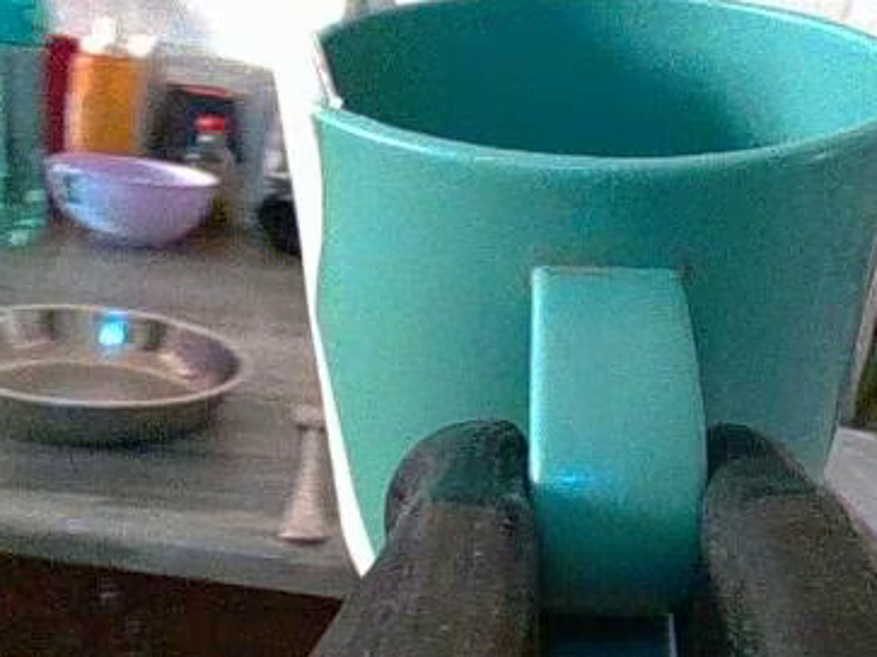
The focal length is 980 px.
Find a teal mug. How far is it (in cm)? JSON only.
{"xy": [610, 201], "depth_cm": 9.3}
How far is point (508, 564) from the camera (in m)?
0.069
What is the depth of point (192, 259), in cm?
81.8
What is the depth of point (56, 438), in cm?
44.3
